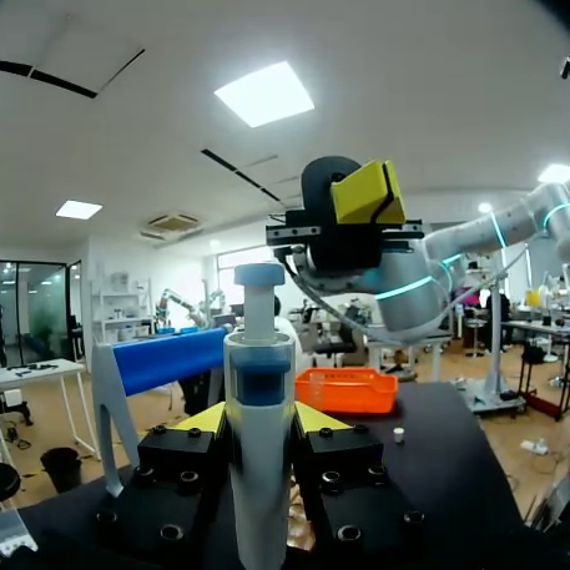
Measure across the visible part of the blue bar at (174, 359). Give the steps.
Physical size ≈ 6.4 cm
Edges: (168, 337), (180, 378)
Size in the image = √((180 − 168)² + (378 − 337)²) = 43 px
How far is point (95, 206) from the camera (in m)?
2.96
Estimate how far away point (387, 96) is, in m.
1.45
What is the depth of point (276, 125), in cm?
198.7
